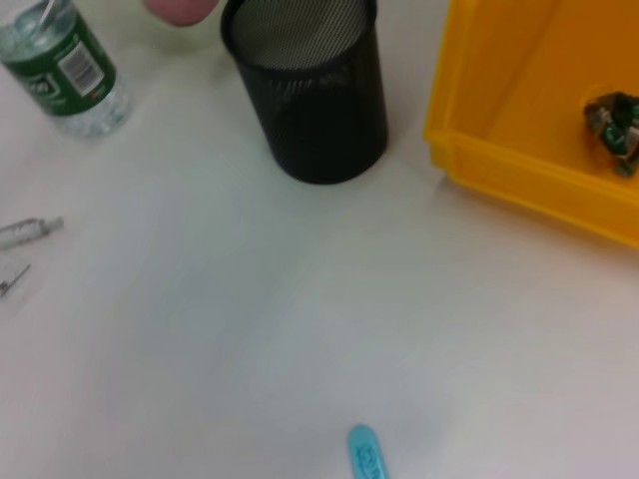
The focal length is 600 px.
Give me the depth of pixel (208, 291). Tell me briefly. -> From the viewpoint of this photo, pixel (208, 291) is 364 millimeters away.
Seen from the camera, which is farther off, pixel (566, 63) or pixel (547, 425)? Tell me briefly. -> For pixel (566, 63) versus pixel (547, 425), the deeper object is pixel (566, 63).
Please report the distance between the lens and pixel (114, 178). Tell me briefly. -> From where the picture was taken, pixel (114, 178) is about 420 millimeters away.
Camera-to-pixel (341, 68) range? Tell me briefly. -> From the viewpoint of this photo, pixel (341, 68) is 303 millimeters away.
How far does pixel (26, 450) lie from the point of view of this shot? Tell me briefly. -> The depth of pixel (26, 450) is 335 millimeters.
